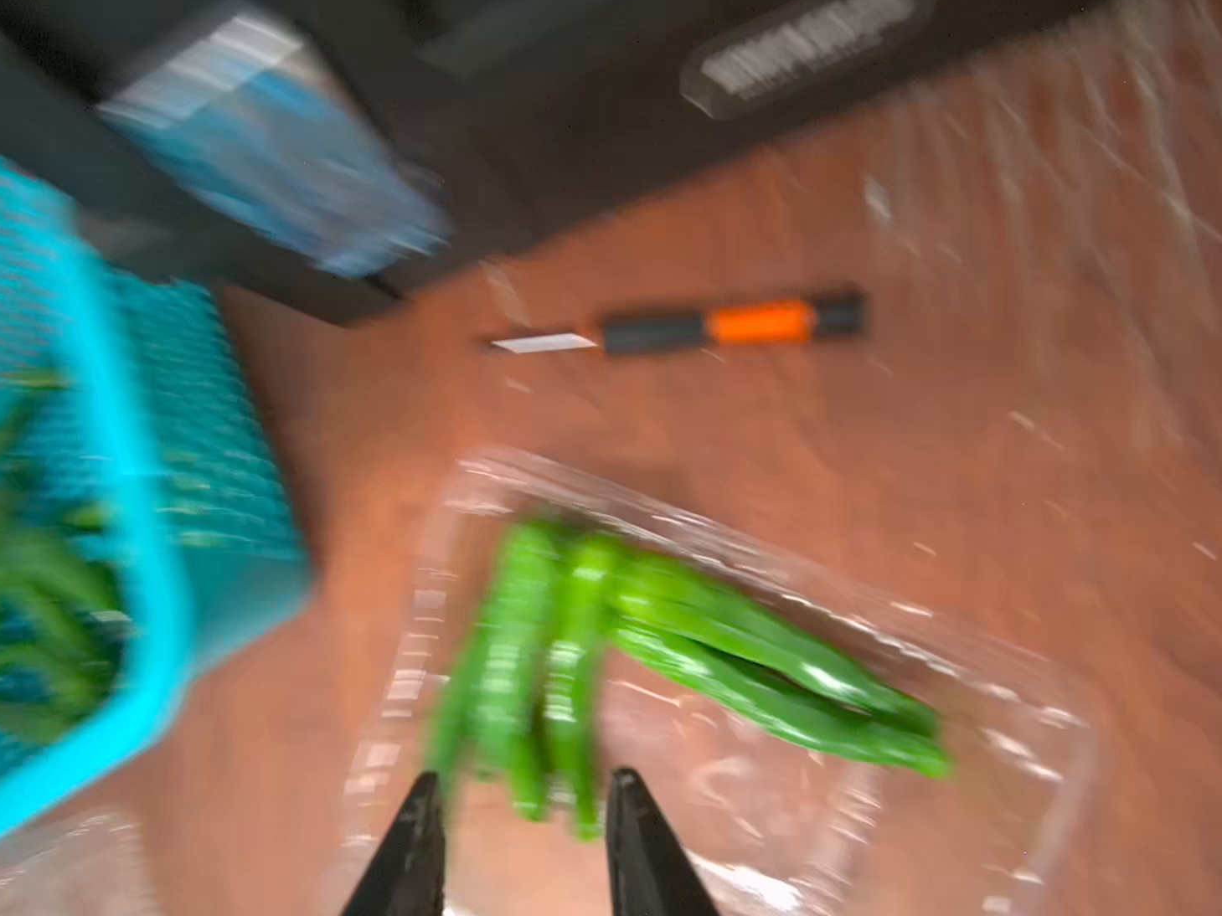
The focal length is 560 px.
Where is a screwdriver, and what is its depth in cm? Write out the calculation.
Position in the image: (790, 321)
Endpoints: (499, 349), (863, 312)
Span in the image = √((863 - 499)² + (349 - 312)²) = 366 px
Physical span ≈ 13.9 cm
Distance from the camera = focal length · physical span / span in the image = 560 · 13.9 / 366 = 21.3 cm
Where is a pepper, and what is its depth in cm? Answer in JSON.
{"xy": [790, 712], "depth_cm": 18.2}
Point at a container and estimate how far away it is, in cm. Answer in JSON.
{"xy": [873, 876], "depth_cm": 18.6}
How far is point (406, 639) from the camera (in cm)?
24.8
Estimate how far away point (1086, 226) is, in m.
0.182
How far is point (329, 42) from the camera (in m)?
0.118
